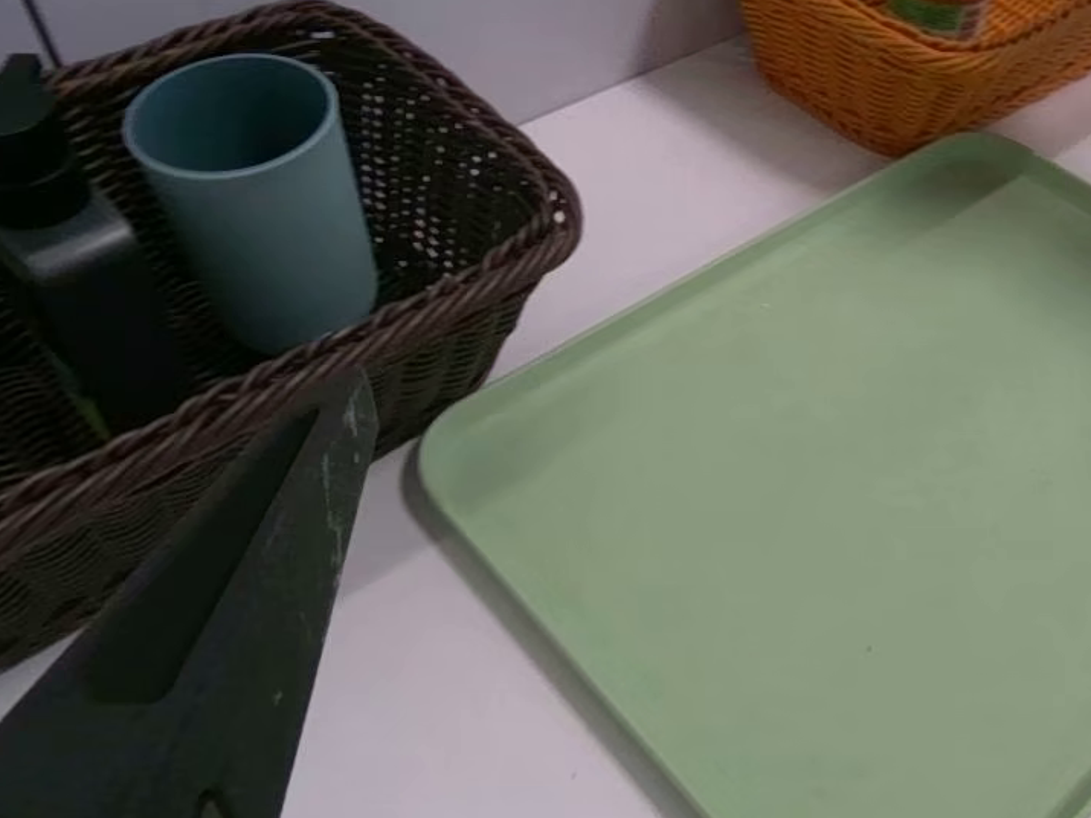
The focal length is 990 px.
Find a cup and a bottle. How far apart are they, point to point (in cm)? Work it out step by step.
Cup: pixel (231, 130), depth ≈ 38.3 cm
Bottle: pixel (61, 240), depth ≈ 31.0 cm
Offset in the image plane ≈ 6.1 cm
Depth offset = 38.3 - 31.0 = 7.3 cm
Distance = √(offset in the image plane² + depth offset²) = √(6.1² + 7.3²) = 9.5 cm
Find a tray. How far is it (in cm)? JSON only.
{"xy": [780, 496], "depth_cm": 39.8}
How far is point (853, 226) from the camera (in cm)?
51.0
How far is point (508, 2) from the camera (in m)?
0.505
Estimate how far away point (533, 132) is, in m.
0.559
